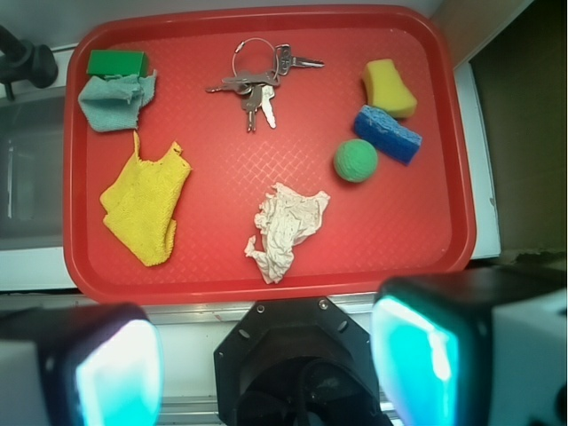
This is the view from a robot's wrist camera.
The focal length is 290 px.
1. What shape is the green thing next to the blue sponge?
Round, like a ball.
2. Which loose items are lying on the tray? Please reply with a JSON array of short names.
["green block", "blue-green cloth", "yellow cloth", "bunch of keys", "yellow sponge", "blue sponge", "green ball", "crumpled white paper or cloth"]
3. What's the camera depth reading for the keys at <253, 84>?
Looks like 12.0 inches.
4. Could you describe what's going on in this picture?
A tray holding an assortment of small household items is seen from above, next to what looks like a sink with a dark tap. Parts of a dark gripper, with glowing bluish-white patches on either side, show at the bottom of the view.
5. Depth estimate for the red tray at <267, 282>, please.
11.0 inches, roughly.
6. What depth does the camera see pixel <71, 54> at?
Its depth is about 12.7 inches.
